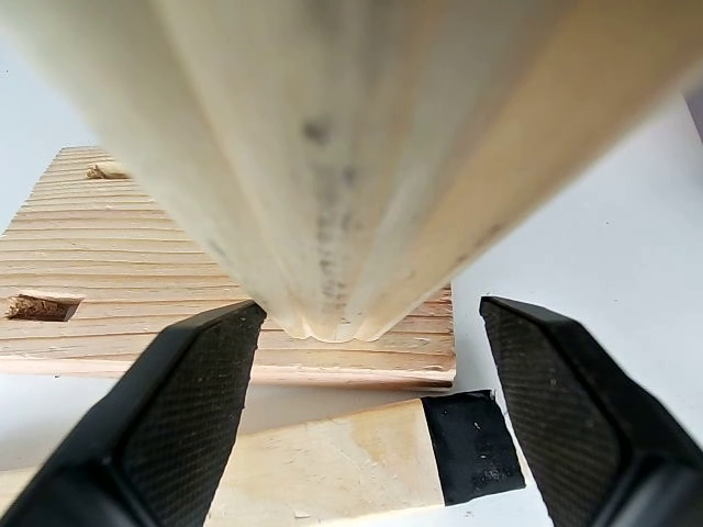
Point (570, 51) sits 4.3cm from the camera.
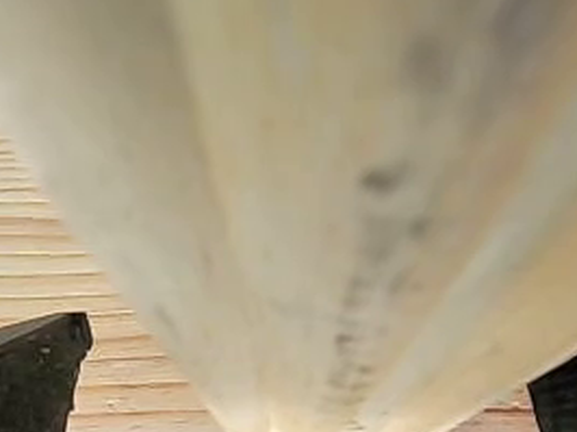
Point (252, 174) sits 5.9cm from the camera.
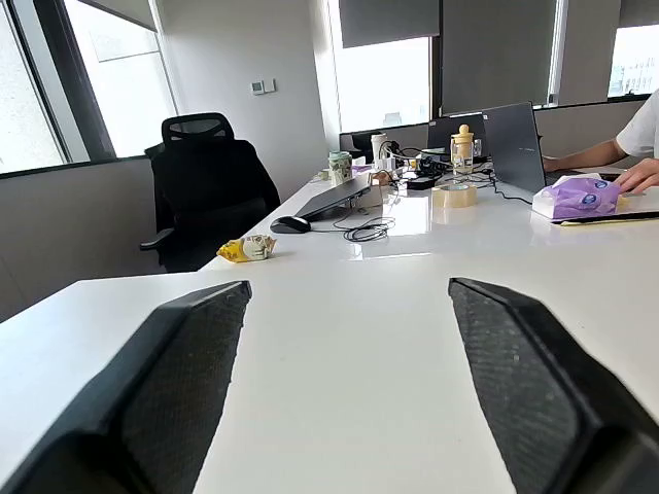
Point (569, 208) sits 59.7cm from the camera.
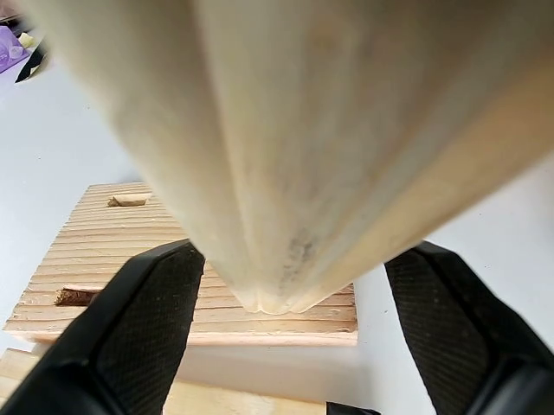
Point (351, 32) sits 7.6cm from the camera.
